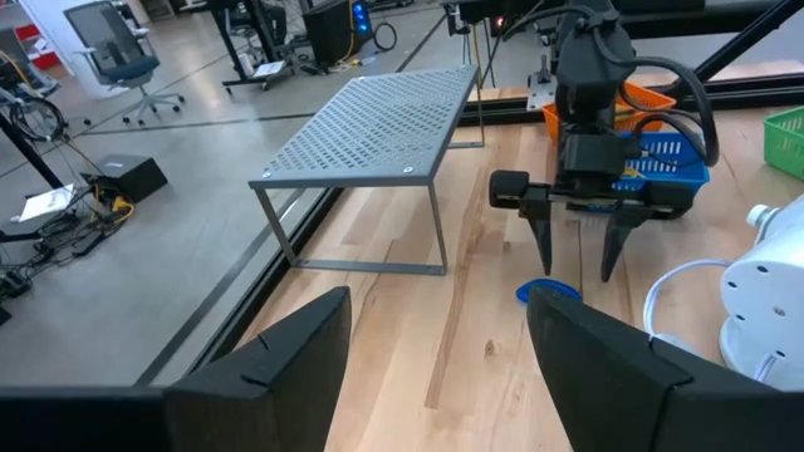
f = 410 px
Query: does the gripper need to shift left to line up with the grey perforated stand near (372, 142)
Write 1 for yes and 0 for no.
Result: 1
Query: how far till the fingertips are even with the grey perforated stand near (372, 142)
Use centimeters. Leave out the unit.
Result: 38.1
